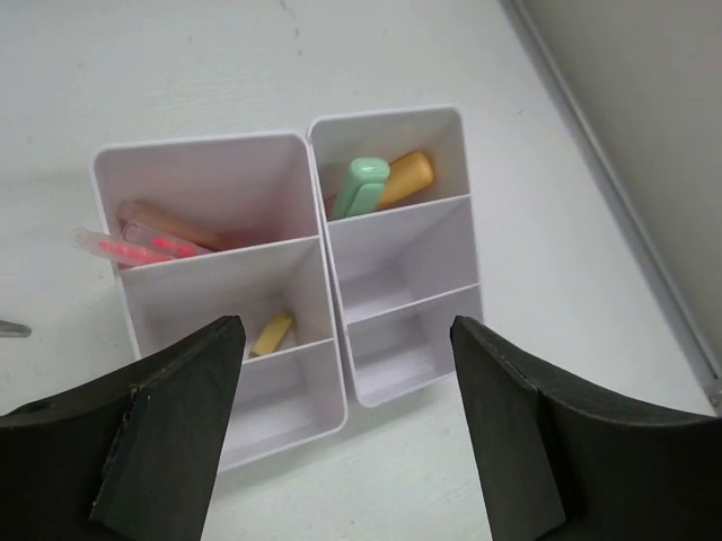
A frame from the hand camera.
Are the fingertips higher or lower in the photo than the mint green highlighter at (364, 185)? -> In the photo, the fingertips appear lower than the mint green highlighter at (364, 185).
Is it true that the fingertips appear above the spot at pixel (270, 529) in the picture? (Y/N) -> Y.
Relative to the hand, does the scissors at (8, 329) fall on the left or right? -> Looks like left.
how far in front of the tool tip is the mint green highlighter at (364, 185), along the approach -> 0.106 m forward.
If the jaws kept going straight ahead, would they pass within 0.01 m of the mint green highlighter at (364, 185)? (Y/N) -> N
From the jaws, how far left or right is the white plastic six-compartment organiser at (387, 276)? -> Should be 0.025 m right.
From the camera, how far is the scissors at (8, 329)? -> Looks like 0.264 m.
